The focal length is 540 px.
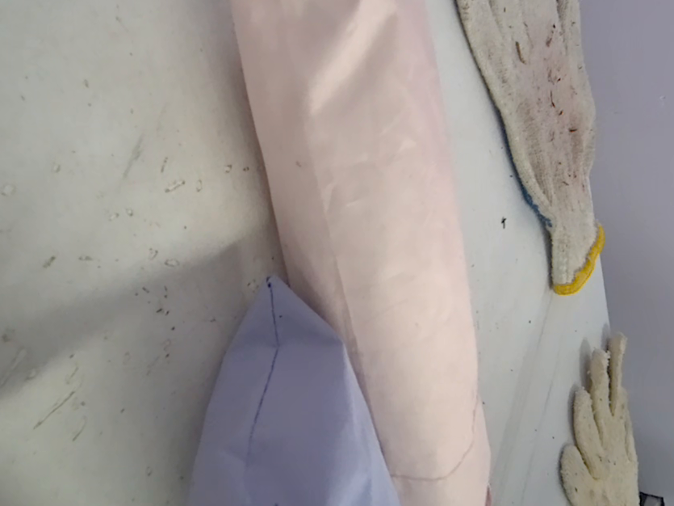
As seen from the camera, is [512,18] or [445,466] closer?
[445,466]

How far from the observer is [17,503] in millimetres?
108

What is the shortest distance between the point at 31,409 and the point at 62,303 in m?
0.022

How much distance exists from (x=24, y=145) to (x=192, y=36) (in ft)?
0.182

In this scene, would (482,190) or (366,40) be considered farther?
(482,190)

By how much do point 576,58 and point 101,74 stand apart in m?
0.341

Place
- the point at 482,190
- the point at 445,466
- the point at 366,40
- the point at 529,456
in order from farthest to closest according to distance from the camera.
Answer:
the point at 529,456 > the point at 482,190 > the point at 445,466 > the point at 366,40

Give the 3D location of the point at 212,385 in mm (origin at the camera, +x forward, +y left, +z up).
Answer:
(149, 36, -35)

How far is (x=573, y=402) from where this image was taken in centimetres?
38.9

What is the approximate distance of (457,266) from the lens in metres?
0.163

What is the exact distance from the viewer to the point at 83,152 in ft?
0.397

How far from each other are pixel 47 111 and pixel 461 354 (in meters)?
0.128

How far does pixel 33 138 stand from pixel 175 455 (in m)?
0.082

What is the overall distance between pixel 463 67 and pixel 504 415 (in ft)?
0.560

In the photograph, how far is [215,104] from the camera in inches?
5.97

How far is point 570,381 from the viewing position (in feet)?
1.266

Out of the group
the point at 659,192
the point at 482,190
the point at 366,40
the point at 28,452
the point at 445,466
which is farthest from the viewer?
the point at 659,192

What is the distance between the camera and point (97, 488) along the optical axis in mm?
122

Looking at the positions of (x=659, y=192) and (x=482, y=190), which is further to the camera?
(x=659, y=192)

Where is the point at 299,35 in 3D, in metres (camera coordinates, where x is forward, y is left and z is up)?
(0.127, 0.010, 0.047)

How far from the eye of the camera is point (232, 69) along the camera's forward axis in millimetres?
157

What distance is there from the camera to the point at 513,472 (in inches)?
12.26

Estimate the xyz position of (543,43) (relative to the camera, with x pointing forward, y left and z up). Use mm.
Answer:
(334, -116, 112)
